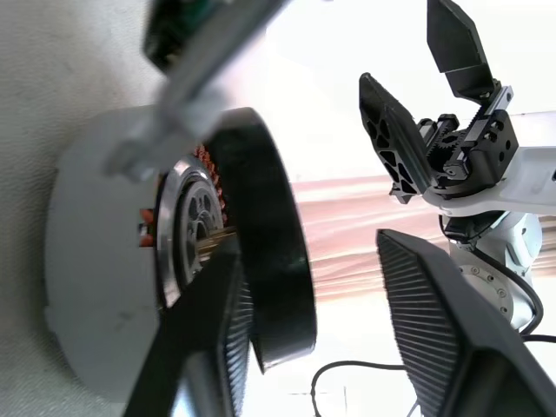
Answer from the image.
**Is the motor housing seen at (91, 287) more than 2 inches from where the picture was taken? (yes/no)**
yes

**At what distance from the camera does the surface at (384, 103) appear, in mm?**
Depth: 159 millimetres.

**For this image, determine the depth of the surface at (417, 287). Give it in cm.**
About 7.5 centimetres from the camera.

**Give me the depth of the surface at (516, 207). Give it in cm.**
It's roughly 20.1 centimetres from the lens.

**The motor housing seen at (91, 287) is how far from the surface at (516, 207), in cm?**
About 22.2 centimetres, straight-line.

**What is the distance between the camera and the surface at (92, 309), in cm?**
The surface at (92, 309) sits about 9.3 centimetres away.

